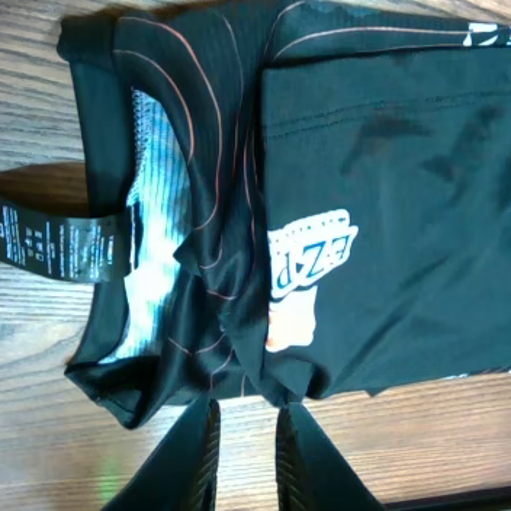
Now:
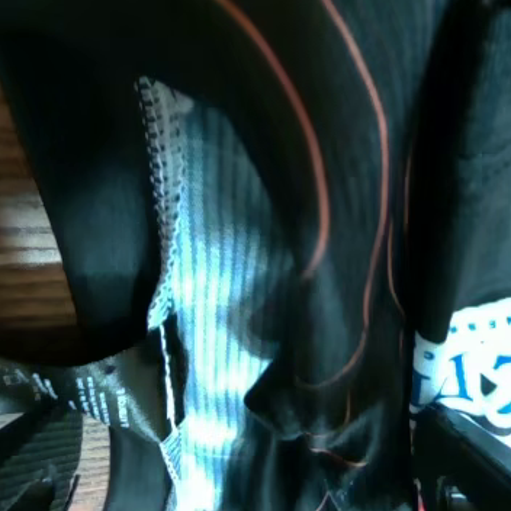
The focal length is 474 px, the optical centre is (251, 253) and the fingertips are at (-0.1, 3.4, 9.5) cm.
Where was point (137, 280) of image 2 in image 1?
[122, 182]
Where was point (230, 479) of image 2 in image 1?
[161, 315]
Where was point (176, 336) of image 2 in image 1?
[138, 215]
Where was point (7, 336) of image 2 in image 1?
[52, 205]
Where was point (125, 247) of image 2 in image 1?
[118, 162]
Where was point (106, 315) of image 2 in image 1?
[104, 198]
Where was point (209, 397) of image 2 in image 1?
[153, 258]
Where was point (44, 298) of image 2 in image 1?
[73, 186]
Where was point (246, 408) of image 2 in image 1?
[173, 265]
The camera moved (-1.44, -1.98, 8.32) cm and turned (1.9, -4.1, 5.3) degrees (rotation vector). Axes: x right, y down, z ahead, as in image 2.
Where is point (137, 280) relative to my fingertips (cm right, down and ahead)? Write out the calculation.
Same point in image 1: (122, 182)
Lens distortion: small
Without the rotation = (122, 182) rotated by (-1.9, 4.1, -5.3) degrees = (153, 209)
Shift in y = 209 - 280 = -71 px
Pixels from centre = 209 - 253 = -44 px
Depth = (focal length * move down - pixels from centre * move ahead) / shift = (474 * (-1.98) - (-44) * 8.32) / (-71) = (-938.52 - (-366.08)) / (-71) = -572.44 / (-71) = 8.1 cm
Right of the camera = (x - centre x) * depth / focal length = (137 - 251) * 8.1 / 474 = -1.9 cm
Down from the camera = (y - centre y) * depth / focal length = (280 - 253) * 8.1 / 474 = 0.5 cm
From the fingertips = (right, down, depth) - fingertips = (-1.9, 0.5, 8.1) - (-0.1, 3.4, 9.5) = (-1.8, -2.9, -1.4) cm
Is that point where the fingertips would close? no
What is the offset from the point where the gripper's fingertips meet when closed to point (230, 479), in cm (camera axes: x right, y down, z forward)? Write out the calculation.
Same point in image 1: (161, 315)
Lens distortion: small
Without the rotation = (161, 315) rotated by (-1.9, 4.1, -5.3) degrees = (202, 337)
Shift in y = 337 - 479 = -142 px
Pixels from centre = 337 - 253 = 84 px
Depth = (focal length * move down - pixels from centre * move ahead) / shift = (474 * (-1.98) - 84 * 8.32) / (-142) = (-938.52 - 698.88) / (-142) = -1637.4 / (-142) = 11.5 cm
Right of the camera = (x - centre x) * depth / focal length = (230 - 251) * 11.5 / 474 = -0.5 cm
Down from the camera = (y - centre y) * depth / focal length = (479 - 253) * 11.5 / 474 = 5.5 cm
From the fingertips = (right, down, depth) - fingertips = (-0.5, 5.5, 11.5) - (-0.1, 3.4, 9.5) = (-0.4, 2.1, 2.0) cm
Is that point where the fingertips would close? no
